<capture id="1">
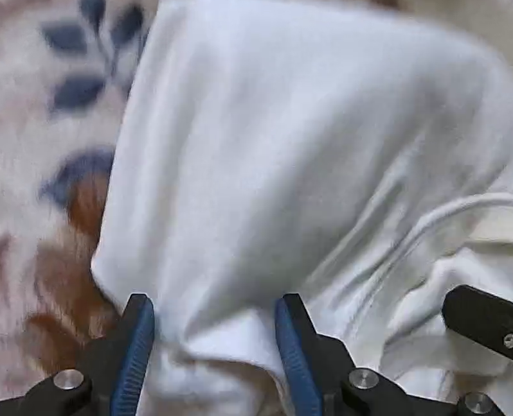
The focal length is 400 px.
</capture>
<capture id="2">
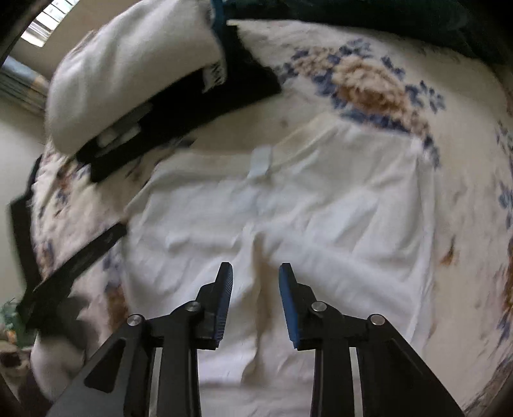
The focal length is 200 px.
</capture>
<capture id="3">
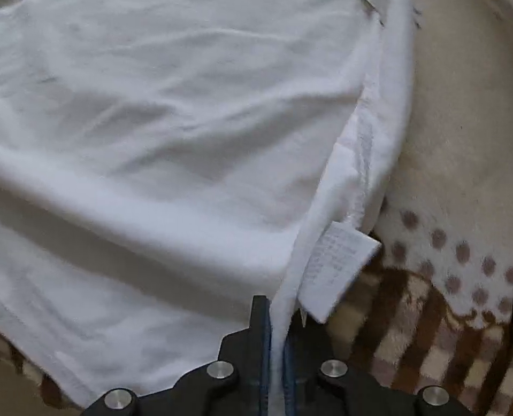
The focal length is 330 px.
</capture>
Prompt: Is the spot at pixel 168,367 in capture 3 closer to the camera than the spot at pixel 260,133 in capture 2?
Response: Yes.

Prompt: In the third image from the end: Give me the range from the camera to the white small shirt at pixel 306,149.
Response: 0.120 m.

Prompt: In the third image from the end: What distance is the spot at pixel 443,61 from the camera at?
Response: 0.130 m.

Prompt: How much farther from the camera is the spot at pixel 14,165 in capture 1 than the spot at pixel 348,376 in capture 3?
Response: 0.065 m.

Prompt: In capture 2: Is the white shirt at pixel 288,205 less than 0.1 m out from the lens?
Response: No.

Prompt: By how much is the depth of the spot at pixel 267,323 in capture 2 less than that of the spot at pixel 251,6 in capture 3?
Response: 0.027 m.

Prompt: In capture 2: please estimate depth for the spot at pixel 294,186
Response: 0.191 m.

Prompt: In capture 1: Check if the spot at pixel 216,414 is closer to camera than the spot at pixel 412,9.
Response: Yes.

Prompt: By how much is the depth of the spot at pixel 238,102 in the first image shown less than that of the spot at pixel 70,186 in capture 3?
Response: 0.041 m.

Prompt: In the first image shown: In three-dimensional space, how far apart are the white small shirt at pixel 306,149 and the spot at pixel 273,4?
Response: 0.058 m.

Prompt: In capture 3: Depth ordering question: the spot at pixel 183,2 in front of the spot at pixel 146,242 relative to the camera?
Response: No.

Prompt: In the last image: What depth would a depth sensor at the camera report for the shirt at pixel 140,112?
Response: 0.178 m.

